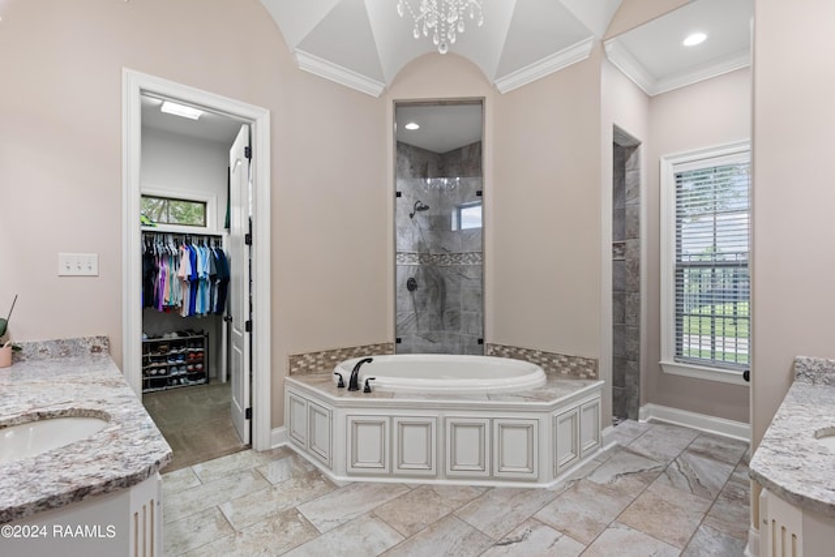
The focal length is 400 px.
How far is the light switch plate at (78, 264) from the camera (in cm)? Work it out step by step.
Edge pixels: (57, 264), (98, 264)
Physical span ≈ 21.8 cm
Span in pixels = 98 - 57 = 41 px
Depth = focal length * physical span / span in pixels = 400 * 21.8 / 41 = 212.7 cm
